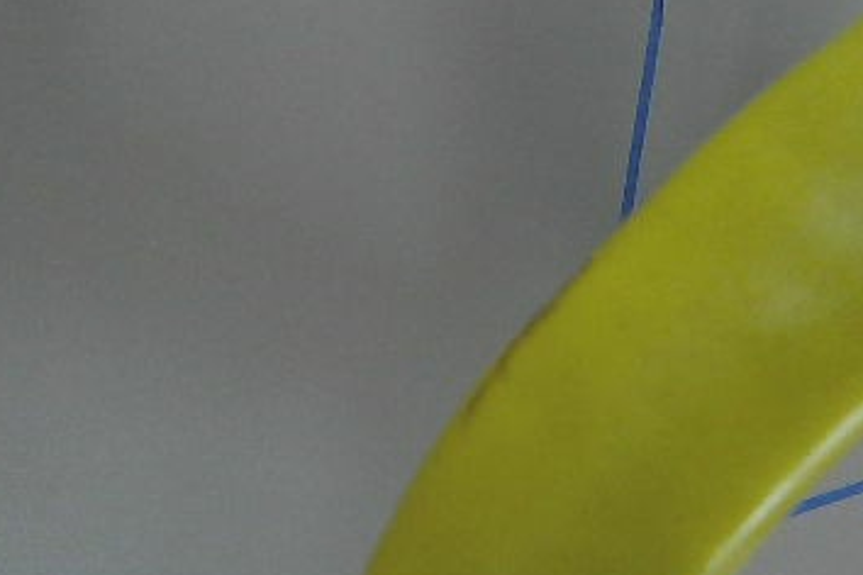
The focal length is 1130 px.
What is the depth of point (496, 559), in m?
0.11
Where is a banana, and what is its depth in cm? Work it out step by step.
Pixel: (776, 300)
Endpoints: (627, 222), (861, 436)
Size in pixels = √((861 - 627)² + (436 - 222)²) = 317 px
Real size ≈ 2.9 cm
Distance = focal length · real size / size in pixels = 1130 · 2.9 / 317 = 10.3 cm
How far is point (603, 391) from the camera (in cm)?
10.7
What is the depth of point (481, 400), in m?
0.11
